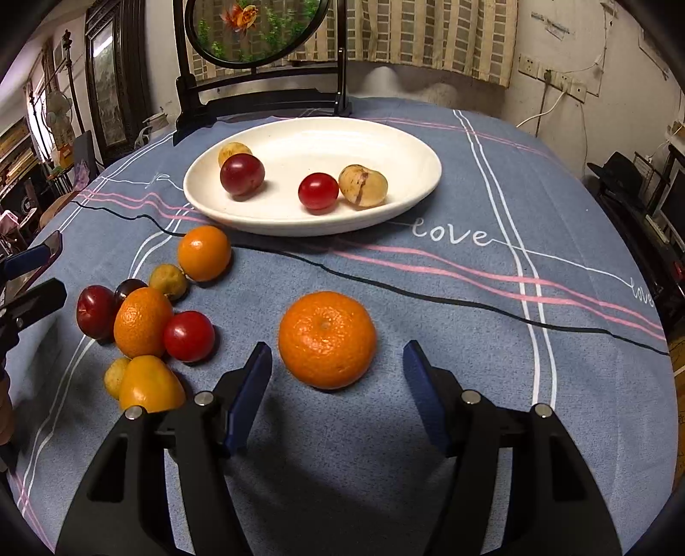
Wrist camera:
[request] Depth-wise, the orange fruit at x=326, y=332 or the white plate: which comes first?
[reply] the orange fruit
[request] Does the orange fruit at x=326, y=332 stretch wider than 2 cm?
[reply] yes
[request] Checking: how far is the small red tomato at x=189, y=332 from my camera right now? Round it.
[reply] 12 cm
